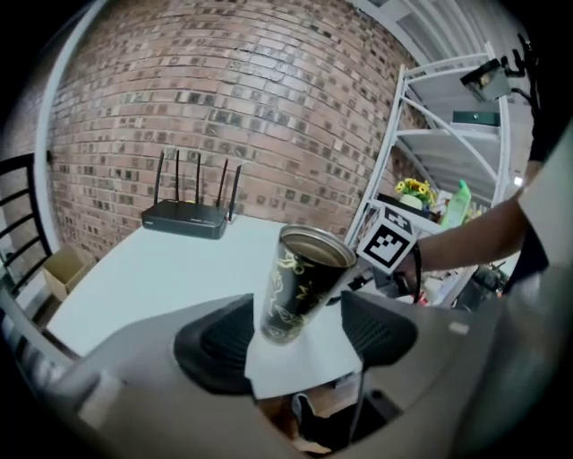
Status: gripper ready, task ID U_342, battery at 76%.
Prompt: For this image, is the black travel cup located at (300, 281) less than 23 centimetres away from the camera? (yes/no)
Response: yes

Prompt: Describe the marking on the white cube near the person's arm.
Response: black and white square code

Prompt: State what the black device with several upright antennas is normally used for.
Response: providing wireless internet

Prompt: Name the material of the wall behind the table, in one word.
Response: brick

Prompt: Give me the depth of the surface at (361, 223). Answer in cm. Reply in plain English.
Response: That's 70.9 centimetres.

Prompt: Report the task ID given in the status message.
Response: U_342

